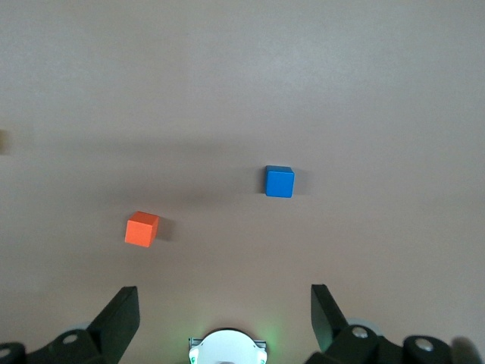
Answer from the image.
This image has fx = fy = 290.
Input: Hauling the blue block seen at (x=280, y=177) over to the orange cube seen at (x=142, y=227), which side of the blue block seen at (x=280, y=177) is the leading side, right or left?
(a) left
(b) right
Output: (a) left
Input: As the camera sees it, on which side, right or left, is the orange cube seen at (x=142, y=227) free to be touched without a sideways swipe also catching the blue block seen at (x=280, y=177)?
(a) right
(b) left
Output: (b) left
